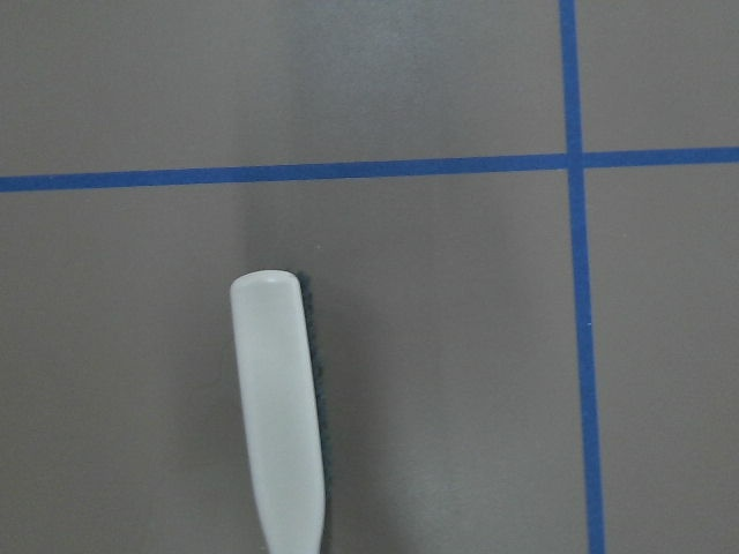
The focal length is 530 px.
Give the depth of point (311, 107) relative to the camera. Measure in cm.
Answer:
33.8
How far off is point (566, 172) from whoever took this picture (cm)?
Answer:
33.3
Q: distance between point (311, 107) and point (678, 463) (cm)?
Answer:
31.6
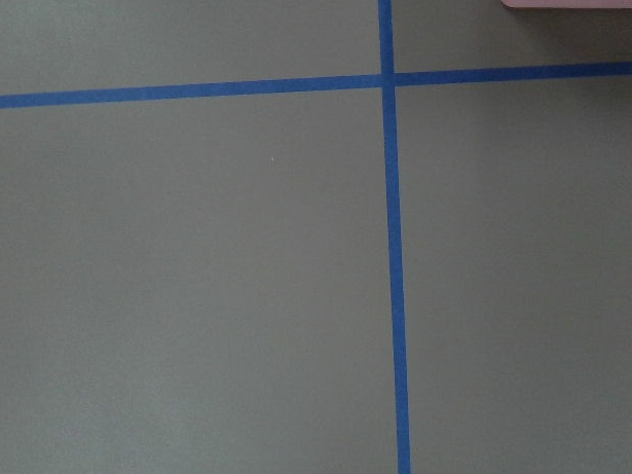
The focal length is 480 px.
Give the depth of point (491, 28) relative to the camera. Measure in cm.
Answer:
35.9
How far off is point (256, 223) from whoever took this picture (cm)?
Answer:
37.1
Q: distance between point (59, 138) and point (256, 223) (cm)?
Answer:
16.6
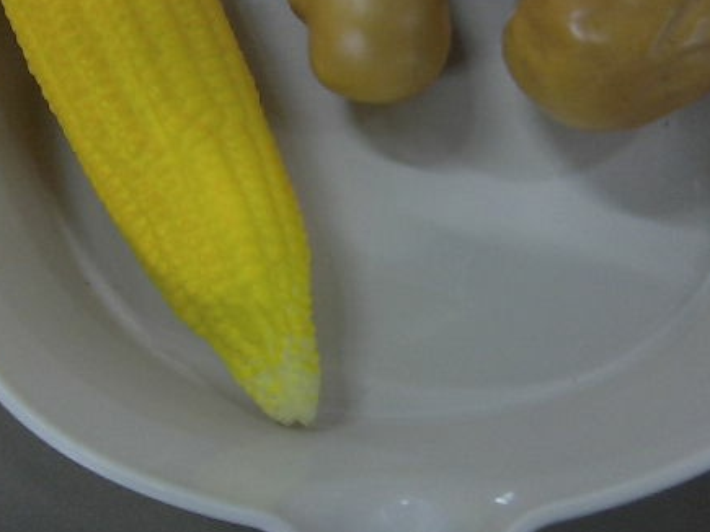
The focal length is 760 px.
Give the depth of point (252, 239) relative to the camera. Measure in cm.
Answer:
18.4
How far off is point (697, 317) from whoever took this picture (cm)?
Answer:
19.8
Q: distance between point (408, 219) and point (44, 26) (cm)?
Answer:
10.5
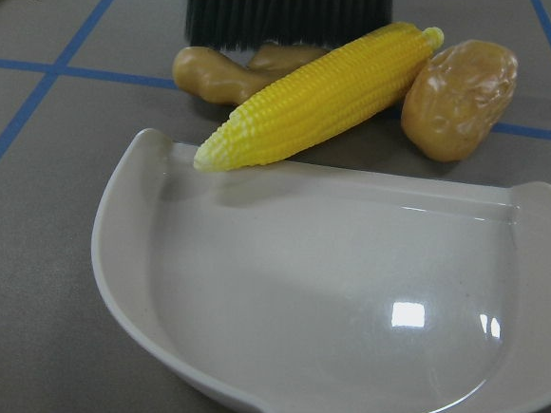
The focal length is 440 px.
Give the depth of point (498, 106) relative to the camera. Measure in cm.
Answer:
26.0
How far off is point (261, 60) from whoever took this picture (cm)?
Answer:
28.8
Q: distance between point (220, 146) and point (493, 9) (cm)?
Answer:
32.9
